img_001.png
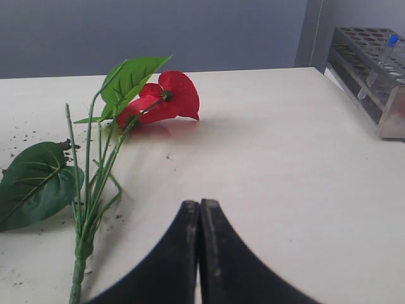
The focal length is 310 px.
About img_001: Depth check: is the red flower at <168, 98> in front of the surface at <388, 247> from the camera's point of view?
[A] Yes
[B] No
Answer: B
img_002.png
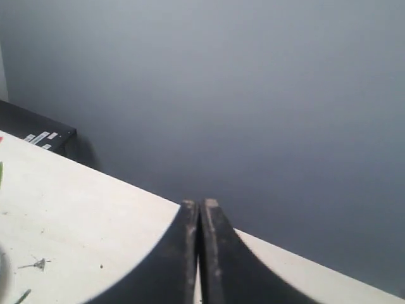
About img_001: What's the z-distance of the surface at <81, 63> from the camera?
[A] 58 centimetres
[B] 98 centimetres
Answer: B
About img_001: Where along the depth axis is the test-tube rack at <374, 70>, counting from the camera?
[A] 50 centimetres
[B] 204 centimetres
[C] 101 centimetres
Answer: A
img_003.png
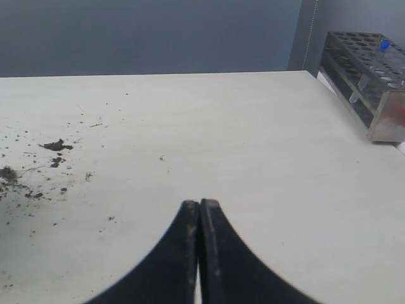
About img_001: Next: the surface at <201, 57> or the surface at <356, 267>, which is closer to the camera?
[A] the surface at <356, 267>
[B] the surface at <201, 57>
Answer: A
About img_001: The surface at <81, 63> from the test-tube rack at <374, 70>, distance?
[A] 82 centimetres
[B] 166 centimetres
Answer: A
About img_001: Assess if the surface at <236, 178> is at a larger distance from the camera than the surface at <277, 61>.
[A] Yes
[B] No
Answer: B
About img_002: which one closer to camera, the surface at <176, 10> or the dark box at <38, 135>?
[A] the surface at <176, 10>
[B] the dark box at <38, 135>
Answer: A
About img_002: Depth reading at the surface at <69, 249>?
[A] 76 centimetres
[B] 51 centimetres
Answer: B
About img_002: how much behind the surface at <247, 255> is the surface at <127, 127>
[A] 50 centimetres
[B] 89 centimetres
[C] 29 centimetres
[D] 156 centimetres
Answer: B
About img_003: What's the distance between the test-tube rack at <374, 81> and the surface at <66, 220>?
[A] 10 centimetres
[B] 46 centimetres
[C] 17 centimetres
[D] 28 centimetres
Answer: B
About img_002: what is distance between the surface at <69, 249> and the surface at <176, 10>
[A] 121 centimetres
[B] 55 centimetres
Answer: B
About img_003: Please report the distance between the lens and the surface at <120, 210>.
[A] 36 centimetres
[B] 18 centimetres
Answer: A
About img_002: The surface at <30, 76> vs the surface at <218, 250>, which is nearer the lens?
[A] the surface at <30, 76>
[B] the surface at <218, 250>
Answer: B
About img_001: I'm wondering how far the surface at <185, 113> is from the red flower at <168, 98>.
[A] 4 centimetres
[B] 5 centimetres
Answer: A
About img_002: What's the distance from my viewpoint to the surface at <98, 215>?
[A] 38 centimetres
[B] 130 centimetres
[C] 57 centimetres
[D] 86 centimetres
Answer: C
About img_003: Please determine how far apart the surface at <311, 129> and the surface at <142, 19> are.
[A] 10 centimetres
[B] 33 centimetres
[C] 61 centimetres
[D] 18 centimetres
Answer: C
